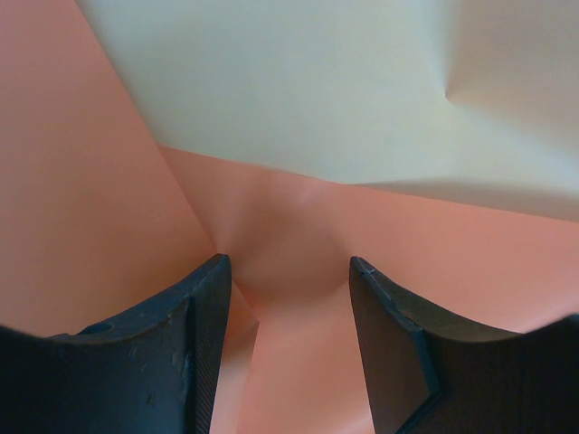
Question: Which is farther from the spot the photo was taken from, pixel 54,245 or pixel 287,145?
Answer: pixel 287,145

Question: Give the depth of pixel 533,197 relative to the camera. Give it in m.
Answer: 0.173 metres

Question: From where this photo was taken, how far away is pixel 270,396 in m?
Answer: 0.169 metres

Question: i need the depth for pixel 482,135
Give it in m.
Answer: 0.164 metres

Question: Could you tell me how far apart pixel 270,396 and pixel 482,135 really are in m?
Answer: 0.159 metres

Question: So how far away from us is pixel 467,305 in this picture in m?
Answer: 0.160 metres

